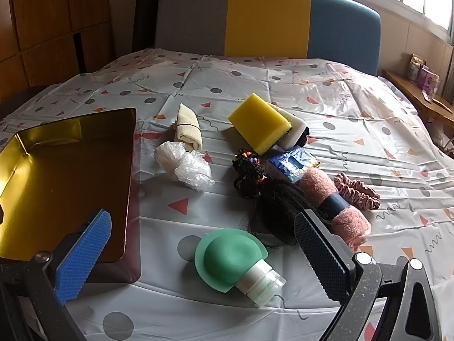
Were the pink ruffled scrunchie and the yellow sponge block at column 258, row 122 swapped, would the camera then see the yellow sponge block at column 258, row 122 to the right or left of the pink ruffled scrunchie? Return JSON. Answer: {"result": "right"}
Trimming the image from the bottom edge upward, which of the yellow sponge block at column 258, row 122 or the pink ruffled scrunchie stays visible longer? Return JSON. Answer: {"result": "the yellow sponge block"}
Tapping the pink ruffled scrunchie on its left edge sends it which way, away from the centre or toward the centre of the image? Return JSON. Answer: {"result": "away from the centre"}
